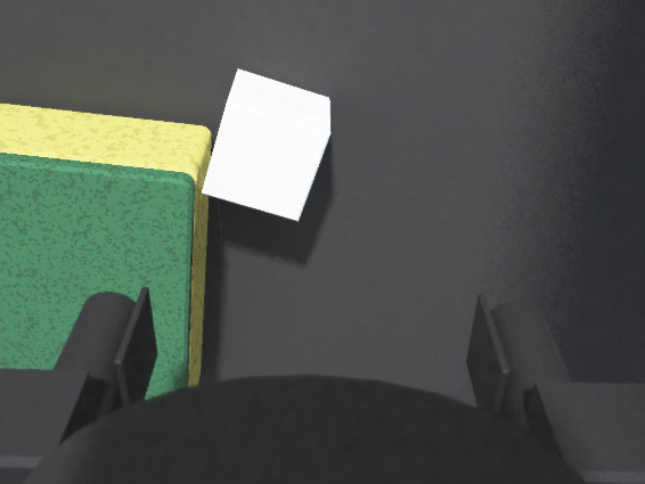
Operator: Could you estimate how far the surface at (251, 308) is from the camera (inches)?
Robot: It's roughly 9.6 in from the lens.
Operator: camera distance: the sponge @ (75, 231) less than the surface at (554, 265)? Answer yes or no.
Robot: Yes.
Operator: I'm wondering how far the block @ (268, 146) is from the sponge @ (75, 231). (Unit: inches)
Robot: The distance is about 2.2 in.
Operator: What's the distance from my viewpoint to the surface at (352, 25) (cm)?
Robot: It's 19.1 cm away.
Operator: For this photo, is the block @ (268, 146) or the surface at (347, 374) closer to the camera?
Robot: The block @ (268, 146).
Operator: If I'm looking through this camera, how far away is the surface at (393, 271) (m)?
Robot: 0.235 m.
